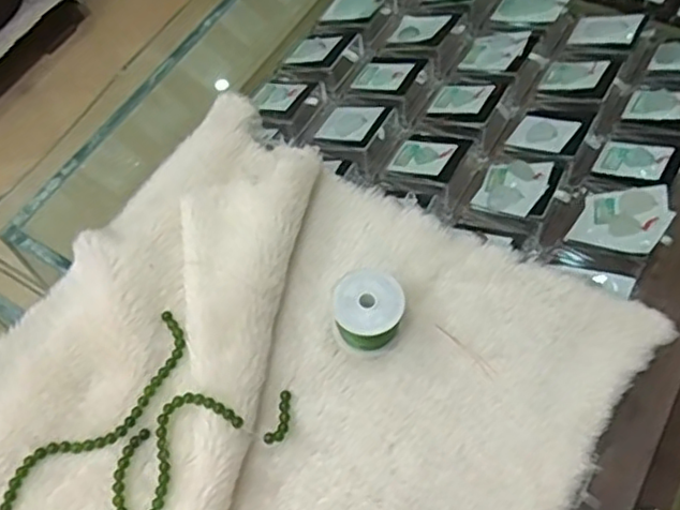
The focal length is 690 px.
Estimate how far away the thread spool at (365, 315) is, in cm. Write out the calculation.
Edge pixels: (368, 268), (368, 351)
True span ≈ 5.9 cm
Span in pixels = 351 - 268 = 83 px
Depth = focal length × true span / span in pixels = 690 × 5.9 / 83 = 49.0 cm
